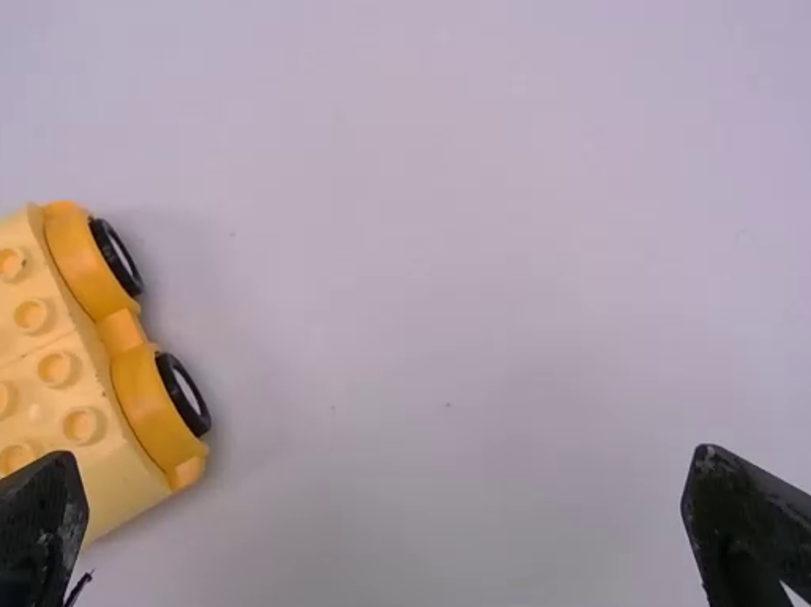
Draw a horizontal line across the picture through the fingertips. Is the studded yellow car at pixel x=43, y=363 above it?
Yes.

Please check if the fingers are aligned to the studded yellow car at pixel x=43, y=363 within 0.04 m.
No.

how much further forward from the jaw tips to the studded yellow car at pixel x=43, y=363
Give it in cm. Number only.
5.8

